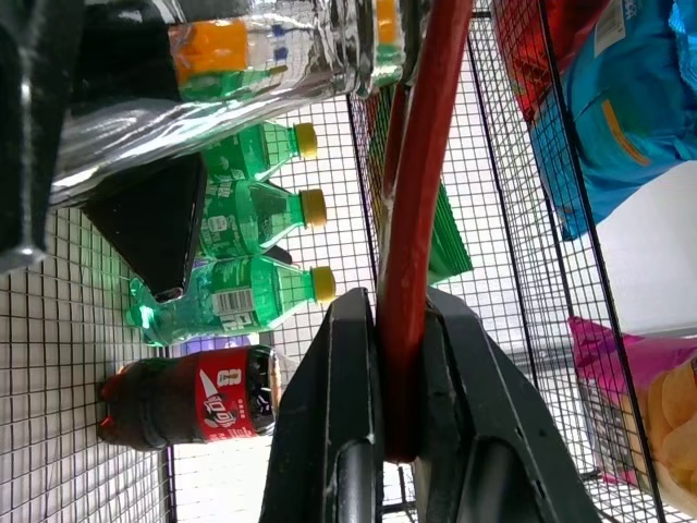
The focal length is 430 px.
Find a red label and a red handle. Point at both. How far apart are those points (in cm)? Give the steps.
Red label: pixel (223, 413), depth ~ 26.4 cm
Red handle: pixel (410, 220), depth ~ 6.8 cm
Offset in the image plane ~ 13.1 cm
Depth offset = 26.4 - 6.8 = 19.6 cm
Total distance = sqrt(offset in the image plane**2 + depth offset**2) = sqrt(13.1**2 + 19.6**2) = 23.6 cm
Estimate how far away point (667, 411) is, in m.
0.257
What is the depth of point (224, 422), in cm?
26.5
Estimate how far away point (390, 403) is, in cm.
7.0
